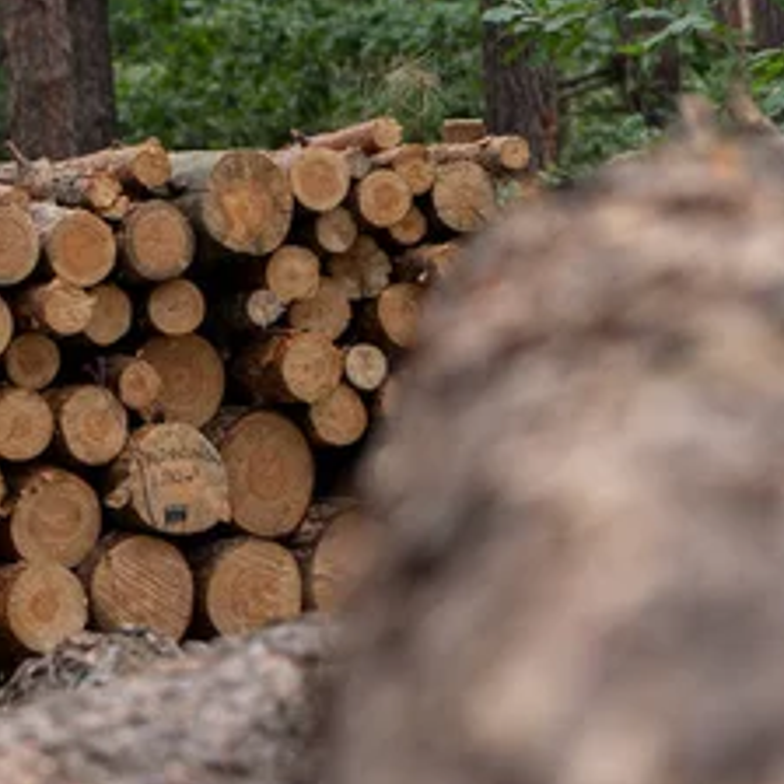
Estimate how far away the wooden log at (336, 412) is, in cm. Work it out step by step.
Endpoints: (304, 419), (369, 420)
Physical size ≈ 22.5 cm
Size in pixels = √((369 − 304)² + (420 − 419)²) = 65 px
Focal length ≈ 2280 px
Distance = focal length × physical size / size in pixels = 2280 × 22.5 / 65 = 789.2 cm
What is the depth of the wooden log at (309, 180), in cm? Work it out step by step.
Endpoints: (279, 163), (350, 164)
Physical size ≈ 23.9 cm
Size in pixels = √((350 − 279)² + (164 − 163)²) = 71 px
Distance = focal length × physical size / size in pixels = 2280 × 23.9 / 71 = 767.5 cm
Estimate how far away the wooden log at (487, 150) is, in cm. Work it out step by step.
Endpoints: (430, 145), (532, 169)
Physical size ≈ 37.3 cm
Size in pixels = √((532 − 430)² + (169 − 145)²) = 105 px
Distance = focal length × physical size / size in pixels = 2280 × 37.3 / 105 = 809.9 cm
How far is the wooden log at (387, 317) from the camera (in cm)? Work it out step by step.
Endpoints: (393, 282), (393, 352)
Physical size ≈ 23.9 cm
Size in pixels = 352 − 282 = 70 px
Distance = focal length × physical size / size in pixels = 2280 × 23.9 / 70 = 778.5 cm
